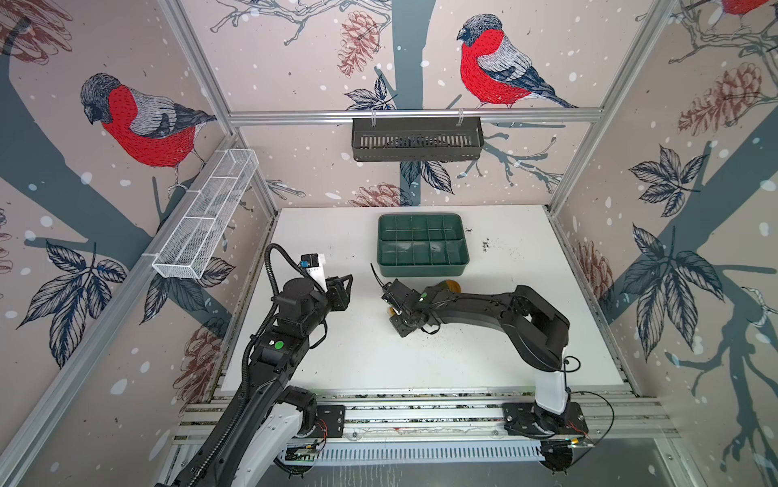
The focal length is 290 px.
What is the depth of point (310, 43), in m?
0.816
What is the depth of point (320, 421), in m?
0.737
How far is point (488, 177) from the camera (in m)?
1.164
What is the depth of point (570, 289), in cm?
99.7
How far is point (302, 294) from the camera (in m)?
0.551
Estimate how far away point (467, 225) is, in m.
1.170
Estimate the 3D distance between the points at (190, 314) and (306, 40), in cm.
81.0
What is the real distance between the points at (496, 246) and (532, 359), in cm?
64.3
